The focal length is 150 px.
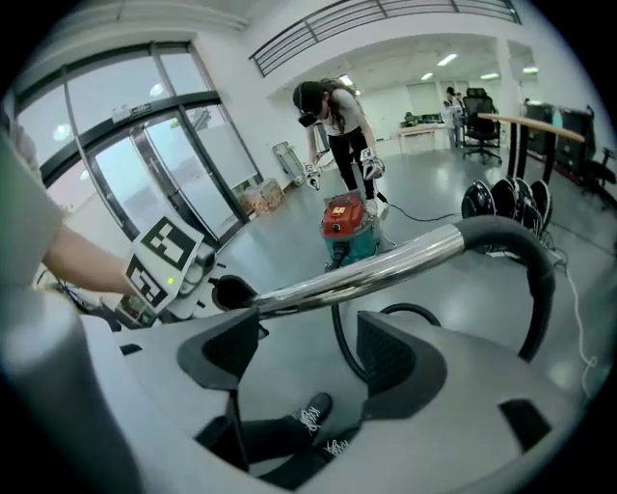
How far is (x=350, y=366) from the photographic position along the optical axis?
54.0 centimetres

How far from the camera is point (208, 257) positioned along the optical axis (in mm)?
174

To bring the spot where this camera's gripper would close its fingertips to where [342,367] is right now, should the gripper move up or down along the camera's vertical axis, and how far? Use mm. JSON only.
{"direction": "down", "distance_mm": 554}

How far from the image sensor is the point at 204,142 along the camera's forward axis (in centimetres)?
213.9

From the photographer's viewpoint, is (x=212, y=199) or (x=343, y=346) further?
(x=212, y=199)

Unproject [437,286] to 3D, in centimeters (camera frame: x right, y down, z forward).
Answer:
(74.9, 24.9, 62.9)

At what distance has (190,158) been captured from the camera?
1.965 metres

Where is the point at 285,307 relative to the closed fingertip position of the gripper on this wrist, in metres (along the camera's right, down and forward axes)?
(-0.013, 0.022, 0.052)

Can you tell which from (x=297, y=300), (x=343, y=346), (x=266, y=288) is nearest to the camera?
(x=297, y=300)

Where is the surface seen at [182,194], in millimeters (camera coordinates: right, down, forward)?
(-1958, -767, 1911)

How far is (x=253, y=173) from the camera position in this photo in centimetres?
315.4

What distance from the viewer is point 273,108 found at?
3.094 m

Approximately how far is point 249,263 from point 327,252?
38.29 inches

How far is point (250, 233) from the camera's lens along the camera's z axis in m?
2.437

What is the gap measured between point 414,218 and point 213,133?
361.6cm

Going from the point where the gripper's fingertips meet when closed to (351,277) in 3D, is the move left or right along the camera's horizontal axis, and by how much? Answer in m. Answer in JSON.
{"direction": "right", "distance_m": 0.053}

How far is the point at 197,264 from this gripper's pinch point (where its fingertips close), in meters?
0.144

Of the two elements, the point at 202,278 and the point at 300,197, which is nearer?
the point at 202,278

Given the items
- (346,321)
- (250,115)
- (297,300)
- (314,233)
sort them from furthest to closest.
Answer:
(250,115), (314,233), (346,321), (297,300)

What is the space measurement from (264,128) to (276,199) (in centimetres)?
183.6

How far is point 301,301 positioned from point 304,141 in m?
5.251

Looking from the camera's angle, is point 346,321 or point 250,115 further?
point 250,115

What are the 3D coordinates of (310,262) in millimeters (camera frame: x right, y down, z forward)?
(65, 183, 1246)

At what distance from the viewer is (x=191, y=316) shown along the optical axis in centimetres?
13.3

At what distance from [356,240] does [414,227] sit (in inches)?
26.18

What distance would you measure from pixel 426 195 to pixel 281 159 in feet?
10.474

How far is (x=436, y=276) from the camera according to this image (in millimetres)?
668
